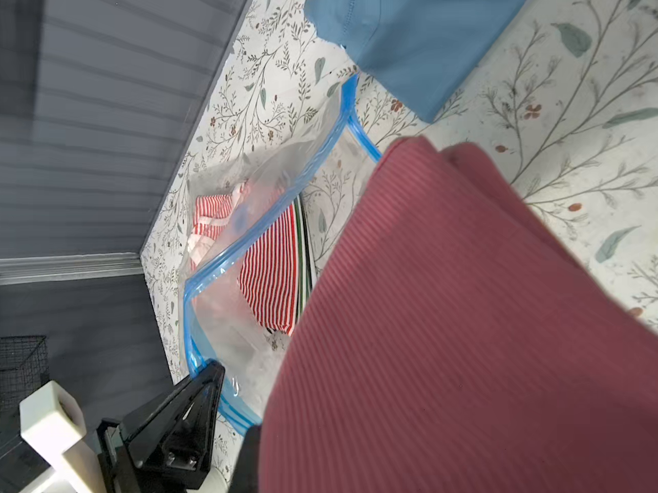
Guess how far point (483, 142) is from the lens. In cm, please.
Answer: Looking through the camera, point (483, 142) is about 33.9 cm away.
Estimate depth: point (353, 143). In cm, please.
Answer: From the lens, point (353, 143) is about 42.9 cm away.
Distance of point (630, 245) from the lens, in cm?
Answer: Along the camera's viewing axis, point (630, 245) is 27.7 cm out.
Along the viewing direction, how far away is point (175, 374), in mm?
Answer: The distance from the camera to point (175, 374) is 776 mm.
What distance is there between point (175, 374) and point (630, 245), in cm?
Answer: The distance from point (175, 374) to point (630, 245) is 81.7 cm.
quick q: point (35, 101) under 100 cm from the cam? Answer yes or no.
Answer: yes
